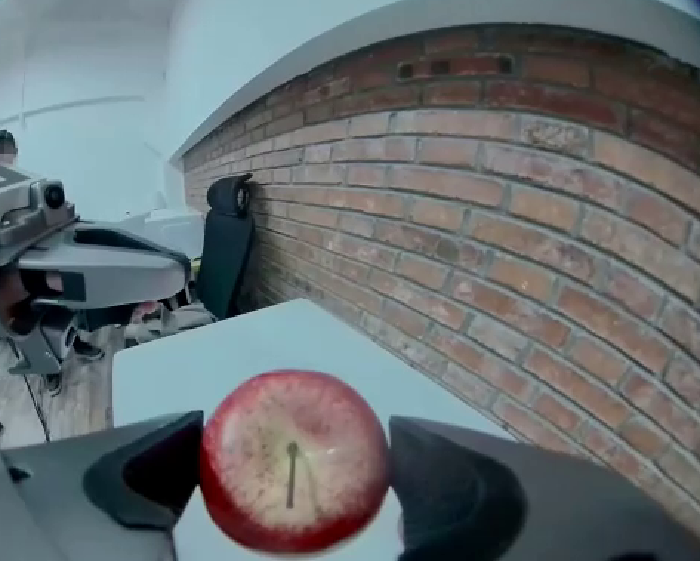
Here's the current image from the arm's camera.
Ranking point (443, 410) and the apple at (293, 458) by distance from the camera, which comes out farther? Answer: point (443, 410)
How far does point (169, 222) lie from the point of view of this shot? No need to be exact. Write numbers in words. Answer: eight hundred fifty-nine millimetres
What is the depth value of point (342, 458)? No need to be exact. Write numbers in words. Answer: fifty-seven millimetres
How far is point (184, 262) from where the picture was taken? No need to be exact. Write numbers in words. Answer: one hundred sixteen millimetres
Given point (210, 120) and point (472, 324), return the one farther from the camera. Answer: point (210, 120)
Depth to point (313, 277), please. No need to be exact. Write numbers in words. Answer: seven hundred twenty millimetres
What is the true 3D distance from the apple at (293, 458) to point (443, 410)? No need to be exact. Write numbers in words. Answer: four hundred seventy millimetres
